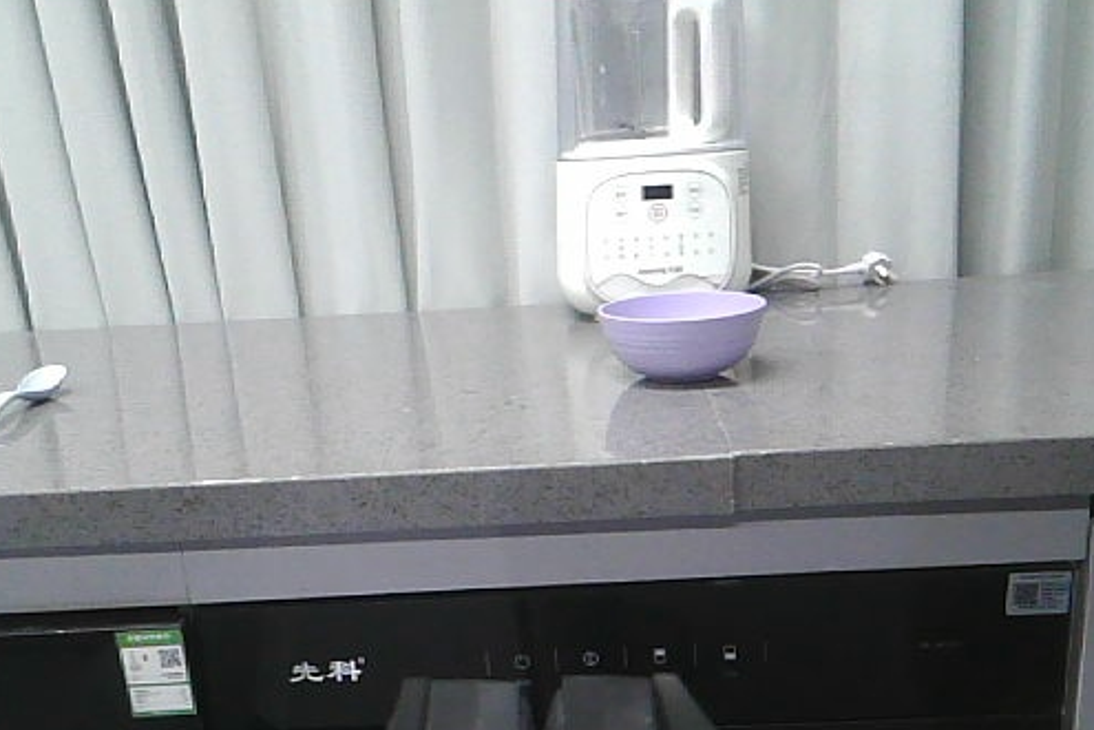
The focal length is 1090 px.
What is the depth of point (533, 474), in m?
0.69
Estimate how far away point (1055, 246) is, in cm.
130.8
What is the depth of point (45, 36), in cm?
124.4
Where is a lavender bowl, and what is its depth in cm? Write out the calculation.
Position in the image: (679, 337)
Edge pixels: (608, 341), (755, 332)
Size in pixels = sqrt((755 - 608)^2 + (341 - 332)^2) = 147 px
Physical size ≈ 11.5 cm
Depth = focal length * physical size / size in pixels = 1090 * 11.5 / 147 = 85.3 cm
